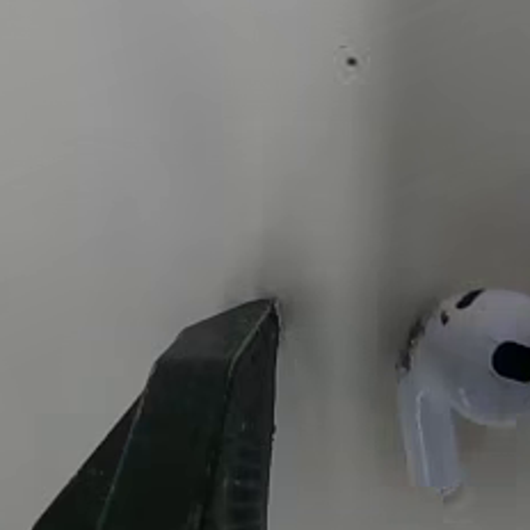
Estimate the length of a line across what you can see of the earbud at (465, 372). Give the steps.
Actual span ≈ 1.6 cm
Edge pixels: (418, 321), (512, 424)
Span in the image = sqrt((512 - 418)^2 + (424 - 321)^2) = 139 px
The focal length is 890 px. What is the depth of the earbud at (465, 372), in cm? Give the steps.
Depth = focal length * actual span / span in the image = 890 * 1.6 / 139 = 10.2 cm
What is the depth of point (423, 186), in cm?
9.9
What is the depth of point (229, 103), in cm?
9.4
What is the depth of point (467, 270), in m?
0.10
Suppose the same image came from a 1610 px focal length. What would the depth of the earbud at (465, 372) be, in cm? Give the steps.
Depth = focal length * actual span / span in the image = 1610 * 1.6 / 139 = 18.5 cm
